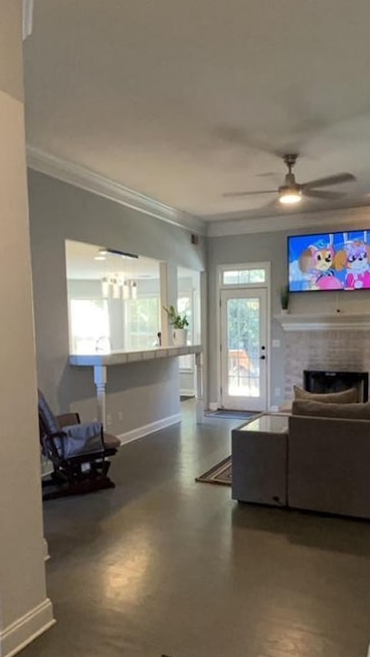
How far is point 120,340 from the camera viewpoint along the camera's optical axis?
10578 mm

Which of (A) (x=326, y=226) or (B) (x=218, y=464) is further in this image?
(A) (x=326, y=226)

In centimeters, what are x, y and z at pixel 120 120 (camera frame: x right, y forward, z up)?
(-47, 396, 153)

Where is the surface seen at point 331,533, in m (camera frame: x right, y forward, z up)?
(0.98, 3.17, -1.38)

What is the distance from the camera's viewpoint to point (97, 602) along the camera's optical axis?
246 cm

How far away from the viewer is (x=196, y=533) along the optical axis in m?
3.25

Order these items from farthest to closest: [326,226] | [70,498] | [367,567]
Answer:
[326,226], [70,498], [367,567]

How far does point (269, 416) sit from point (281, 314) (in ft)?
10.3

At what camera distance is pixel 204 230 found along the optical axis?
7.79m

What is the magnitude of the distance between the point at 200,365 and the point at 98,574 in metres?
4.77

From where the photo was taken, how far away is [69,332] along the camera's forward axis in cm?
502

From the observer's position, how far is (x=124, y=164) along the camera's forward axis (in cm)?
504

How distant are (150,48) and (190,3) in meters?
0.45

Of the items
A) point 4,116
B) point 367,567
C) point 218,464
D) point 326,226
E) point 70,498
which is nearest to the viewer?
point 4,116

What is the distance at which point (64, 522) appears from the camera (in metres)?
3.52

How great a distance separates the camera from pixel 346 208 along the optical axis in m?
6.85

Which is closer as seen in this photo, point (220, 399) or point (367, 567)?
point (367, 567)

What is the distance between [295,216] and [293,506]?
4710mm

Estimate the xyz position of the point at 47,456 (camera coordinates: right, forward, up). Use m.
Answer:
(-1.13, 4.10, -1.07)

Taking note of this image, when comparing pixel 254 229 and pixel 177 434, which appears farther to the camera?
pixel 254 229

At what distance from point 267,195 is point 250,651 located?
5118mm

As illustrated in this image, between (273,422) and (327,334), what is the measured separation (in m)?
3.22

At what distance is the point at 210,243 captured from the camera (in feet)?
25.9
